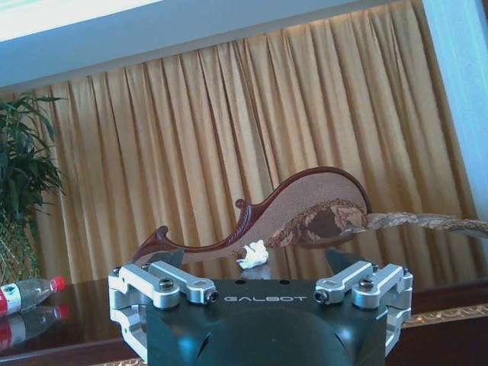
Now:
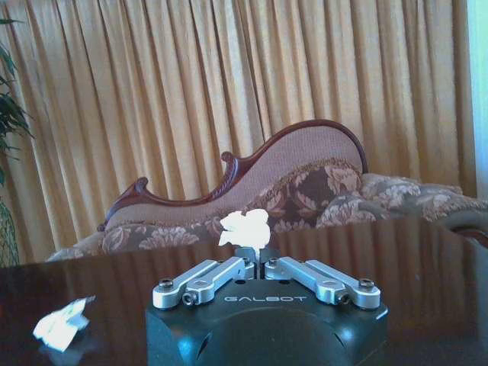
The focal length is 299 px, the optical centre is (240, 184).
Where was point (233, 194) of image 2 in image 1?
[248, 238]
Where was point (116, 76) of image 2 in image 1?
[139, 139]
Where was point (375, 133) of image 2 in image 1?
[376, 178]
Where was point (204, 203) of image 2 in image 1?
[220, 249]
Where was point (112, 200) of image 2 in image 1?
[131, 251]
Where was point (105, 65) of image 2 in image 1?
[130, 130]
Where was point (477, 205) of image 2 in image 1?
[467, 224]
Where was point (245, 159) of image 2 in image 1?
[257, 205]
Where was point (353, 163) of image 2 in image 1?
[357, 203]
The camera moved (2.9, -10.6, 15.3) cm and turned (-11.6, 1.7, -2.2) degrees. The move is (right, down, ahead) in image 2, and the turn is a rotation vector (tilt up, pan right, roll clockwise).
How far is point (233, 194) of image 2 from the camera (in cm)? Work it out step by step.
Match in image 1: (248, 238)
Lens distortion: small
Corrected for the turn = (248, 238) rotated by (11.6, -1.7, 2.2) degrees = (238, 177)
Disparity in y = 177 - 194 = -17 px
Pixels from centre = 177 - 184 = -7 px
Depth = (focal length * move down - pixels from centre * move ahead) / disparity = (299 * (-10.6) - (-7) * 15.3) / (-17) = (-3169.4 - (-107.1)) / (-17) = -3062.3 / (-17) = 180.1 cm
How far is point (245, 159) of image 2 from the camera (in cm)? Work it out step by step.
Match in image 1: (257, 205)
Lens distortion: small
Corrected for the turn = (257, 205) rotated by (11.6, -1.7, 2.2) degrees = (249, 145)
Disparity in y = 145 - 159 = -14 px
Pixels from centre = 145 - 184 = -39 px
Depth = (focal length * move down - pixels from centre * move ahead) / disparity = (299 * (-10.6) - (-39) * 15.3) / (-14) = (-3169.4 - (-596.7)) / (-14) = -2572.7 / (-14) = 183.8 cm
